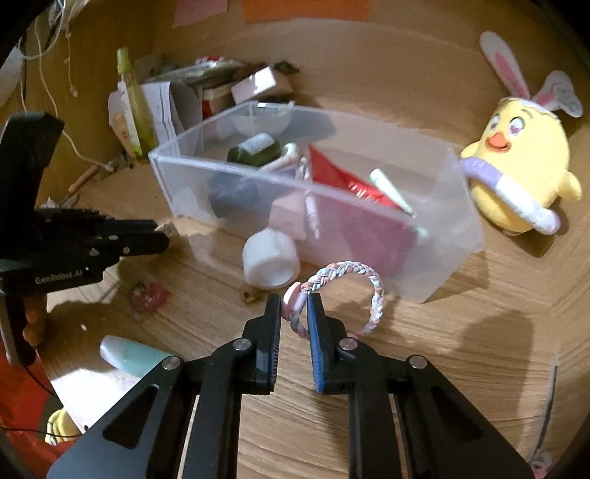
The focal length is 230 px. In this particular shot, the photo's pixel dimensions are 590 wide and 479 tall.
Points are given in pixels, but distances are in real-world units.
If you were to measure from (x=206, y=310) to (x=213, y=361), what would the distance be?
0.309 ft

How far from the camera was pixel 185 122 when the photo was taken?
28.1 cm

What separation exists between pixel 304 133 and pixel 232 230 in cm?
15.5

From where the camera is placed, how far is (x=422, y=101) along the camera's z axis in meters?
0.252

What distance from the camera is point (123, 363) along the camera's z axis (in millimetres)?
109

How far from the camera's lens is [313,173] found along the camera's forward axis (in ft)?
0.715

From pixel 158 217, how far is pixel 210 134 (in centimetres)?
11.0

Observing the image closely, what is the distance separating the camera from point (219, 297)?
0.163 m

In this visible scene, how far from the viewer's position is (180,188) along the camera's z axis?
0.605 feet

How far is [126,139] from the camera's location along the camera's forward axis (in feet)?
0.988

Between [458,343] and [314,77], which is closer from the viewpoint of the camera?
[458,343]

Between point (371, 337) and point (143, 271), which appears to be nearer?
point (371, 337)

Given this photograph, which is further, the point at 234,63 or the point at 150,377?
the point at 234,63

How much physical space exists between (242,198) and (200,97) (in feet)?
0.811

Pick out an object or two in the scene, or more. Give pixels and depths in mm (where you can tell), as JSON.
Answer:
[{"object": "pale green tube", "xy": [129, 355], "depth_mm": 113}, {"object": "white roll", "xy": [269, 258], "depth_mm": 139}, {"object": "braided bracelet", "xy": [346, 272]}, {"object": "red wrapper", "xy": [149, 297], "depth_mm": 158}]

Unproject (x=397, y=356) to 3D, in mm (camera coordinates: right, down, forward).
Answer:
(72, 75, 128)

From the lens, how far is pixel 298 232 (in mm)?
158

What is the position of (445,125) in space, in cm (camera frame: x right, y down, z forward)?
(24.2, -18.7, 25.8)
